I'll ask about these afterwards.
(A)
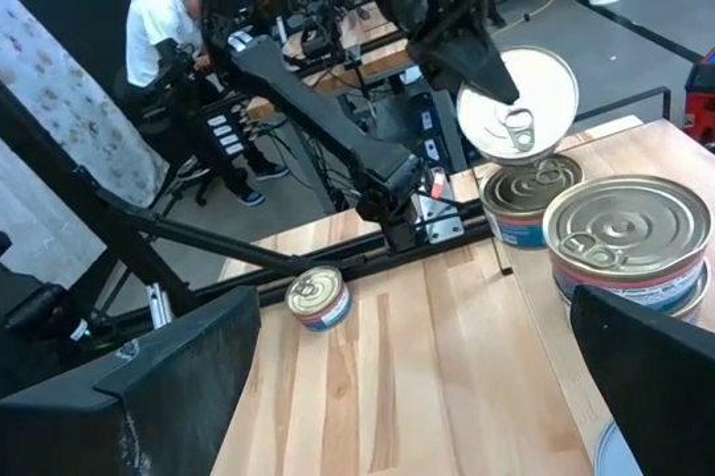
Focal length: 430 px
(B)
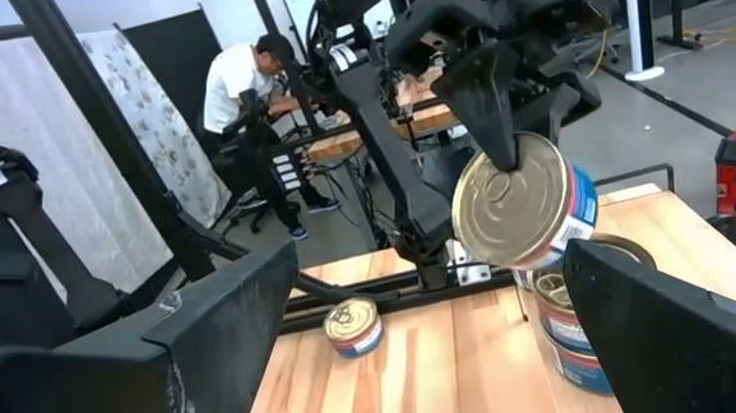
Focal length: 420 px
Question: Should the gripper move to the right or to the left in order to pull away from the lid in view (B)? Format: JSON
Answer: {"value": "left"}

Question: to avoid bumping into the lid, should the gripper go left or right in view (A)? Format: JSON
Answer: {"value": "left"}

